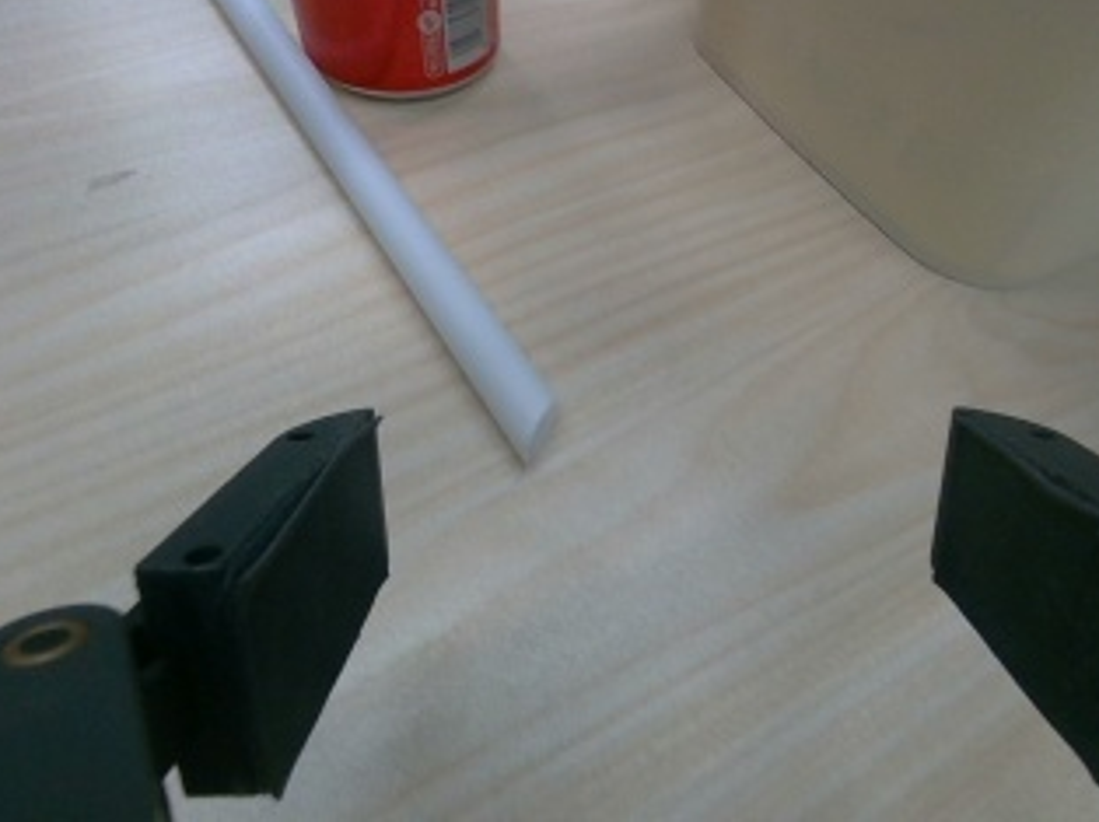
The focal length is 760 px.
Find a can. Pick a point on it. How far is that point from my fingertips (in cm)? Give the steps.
Where the fingertips would meet: at (670, 453), depth ≈ 11.4 cm
Can: at (397, 36), depth ≈ 19.7 cm
Ahead = object depth - fingertip depth = 19.7 - 11.4 = 8.3 cm
Right of the fingertips ≈ -6.4 cm
Down from the fingertips ≈ -10.3 cm
Straight-line distance = √(ahead² + right² + down²) = √(8.3² + (-6.4)² + (-10.3)²) = 14.7 cm
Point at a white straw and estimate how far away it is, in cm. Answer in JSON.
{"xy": [509, 386], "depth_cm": 15.4}
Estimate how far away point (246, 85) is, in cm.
21.3
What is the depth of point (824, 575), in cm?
14.7
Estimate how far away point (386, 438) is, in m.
0.15
